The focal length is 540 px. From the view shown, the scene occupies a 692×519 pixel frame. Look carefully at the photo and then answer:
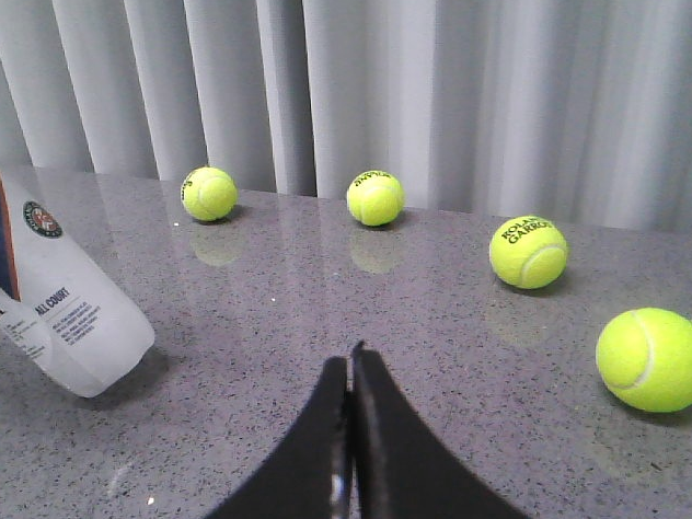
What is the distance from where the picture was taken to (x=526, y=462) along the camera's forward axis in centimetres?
33.1

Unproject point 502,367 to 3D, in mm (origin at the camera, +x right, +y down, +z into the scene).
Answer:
(117, 81, 409)

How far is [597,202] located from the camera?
652 mm

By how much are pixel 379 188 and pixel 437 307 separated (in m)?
0.18

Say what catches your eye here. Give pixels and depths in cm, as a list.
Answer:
- can (62, 314): 35.2 cm

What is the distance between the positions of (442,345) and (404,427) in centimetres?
36.1

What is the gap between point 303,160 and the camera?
0.76m

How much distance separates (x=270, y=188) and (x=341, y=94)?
0.652ft

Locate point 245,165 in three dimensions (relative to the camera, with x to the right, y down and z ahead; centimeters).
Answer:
(-14.9, -13.9, 79.8)

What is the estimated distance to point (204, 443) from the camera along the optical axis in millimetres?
357

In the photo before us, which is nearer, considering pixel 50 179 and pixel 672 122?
pixel 672 122

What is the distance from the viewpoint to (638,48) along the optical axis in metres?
0.56

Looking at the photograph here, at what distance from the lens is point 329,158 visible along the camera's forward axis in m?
0.73

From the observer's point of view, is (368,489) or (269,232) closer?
(368,489)

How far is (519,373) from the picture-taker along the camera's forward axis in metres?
0.40

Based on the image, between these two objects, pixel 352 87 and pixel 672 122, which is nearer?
pixel 672 122

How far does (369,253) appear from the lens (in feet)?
1.92

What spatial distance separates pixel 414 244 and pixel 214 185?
251 millimetres
